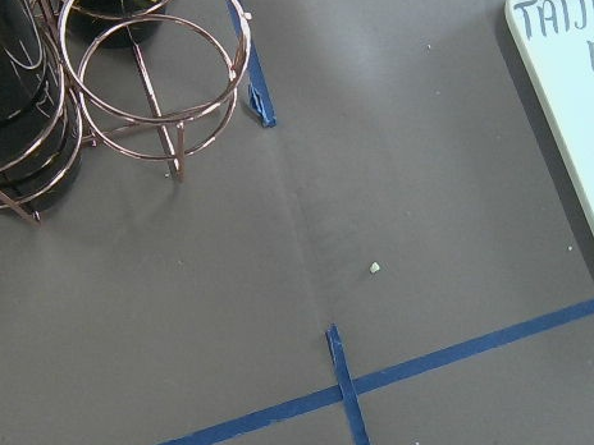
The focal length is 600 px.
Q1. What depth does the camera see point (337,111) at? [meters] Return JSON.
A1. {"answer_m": 0.410}

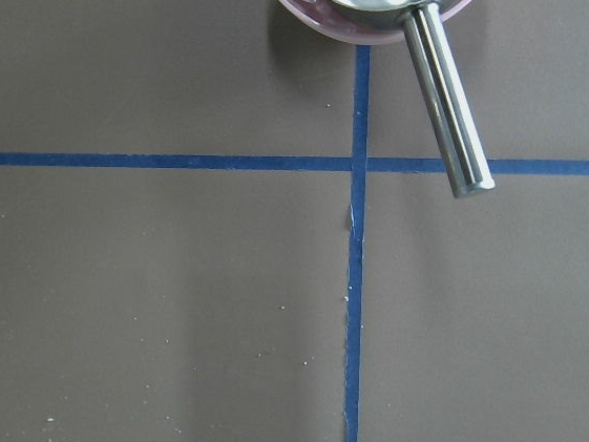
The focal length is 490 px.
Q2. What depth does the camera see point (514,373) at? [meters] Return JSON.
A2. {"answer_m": 0.335}

